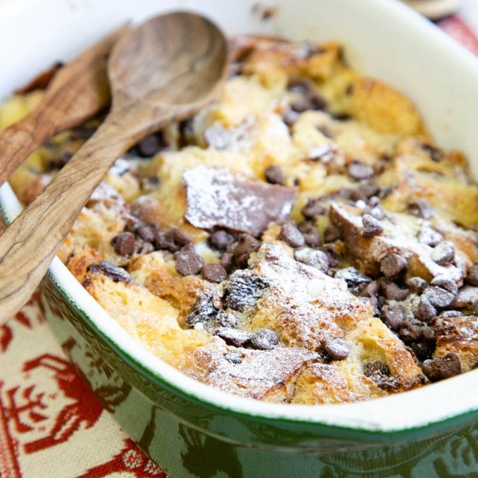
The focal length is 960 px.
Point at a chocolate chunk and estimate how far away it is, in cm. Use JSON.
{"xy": [234, 200], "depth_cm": 33.2}
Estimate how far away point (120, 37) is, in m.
0.397
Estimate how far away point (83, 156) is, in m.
0.321
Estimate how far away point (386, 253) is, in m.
0.314
